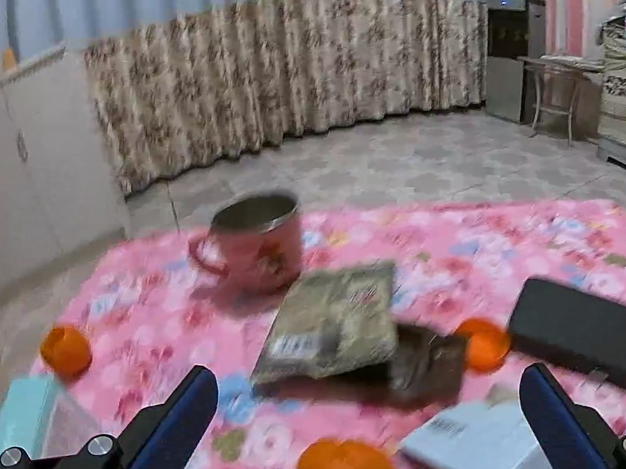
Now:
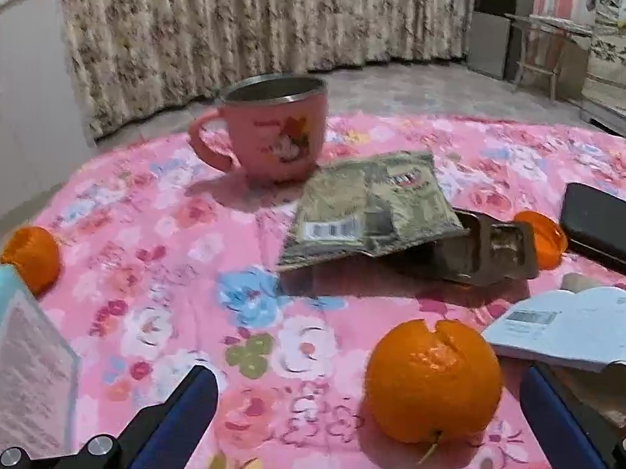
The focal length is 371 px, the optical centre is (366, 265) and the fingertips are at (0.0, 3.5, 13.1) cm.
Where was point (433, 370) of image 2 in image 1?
out of view
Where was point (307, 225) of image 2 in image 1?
[277, 340]
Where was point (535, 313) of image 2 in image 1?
[449, 424]
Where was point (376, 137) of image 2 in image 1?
[355, 238]
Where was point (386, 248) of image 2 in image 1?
[329, 370]
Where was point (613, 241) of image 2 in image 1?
[558, 341]
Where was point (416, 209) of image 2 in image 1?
[363, 329]
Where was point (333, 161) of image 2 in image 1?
[310, 269]
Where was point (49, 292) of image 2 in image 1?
[82, 378]
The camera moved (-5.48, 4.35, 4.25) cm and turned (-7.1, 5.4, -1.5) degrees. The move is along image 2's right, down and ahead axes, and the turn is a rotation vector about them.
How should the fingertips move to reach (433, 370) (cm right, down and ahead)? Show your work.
Match in image 1: out of view, so can't triangulate
Depth ≈ 11.7 cm
Right of the camera = (x − centre x) × depth ÷ focal length = (433 − 366) × 11.7 ÷ 371 = 2.1 cm
Down from the camera = (y − centre y) × depth ÷ focal length = (370 − 265) × 11.7 ÷ 371 = 3.3 cm
From the fingertips = (right, down, depth) − fingertips = (2.1, 3.3, 11.7) − (0.0, 3.5, 13.1) = (2.1, -0.2, -1.4) cm
Would closing now pinch that exact spot? maybe
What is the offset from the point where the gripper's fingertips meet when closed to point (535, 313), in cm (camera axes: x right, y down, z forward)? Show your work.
Match in image 1: (449, 424)
Lens distortion: large, but it mostly cancels out here
Without the rotation = (449, 424) rotated by (7.1, -5.4, 1.5) degrees = (407, 372)
Disparity in x = 407 − 535 = -128 px
Pixels from centre = 407 − 366 = 41 px
Depth = (focal length × move right − pixels from centre × move ahead) ÷ disparity = (371 × (-5.48) − 41 × 4.25) ÷ (-128) = (-2033.08 − 174.25) ÷ (-128) = -2207.33 ÷ (-128) = 17.2 cm
Right of the camera ≈ 8.5 cm
Down from the camera ≈ 2.4 cm
From the fingertips = (right, down, depth) − fingertips = (8.5, 2.4, 17.2) − (0.0, 3.5, 13.1) = (8.5, -1.1, 4.1) cm
Would closing now pinch that exact spot? no
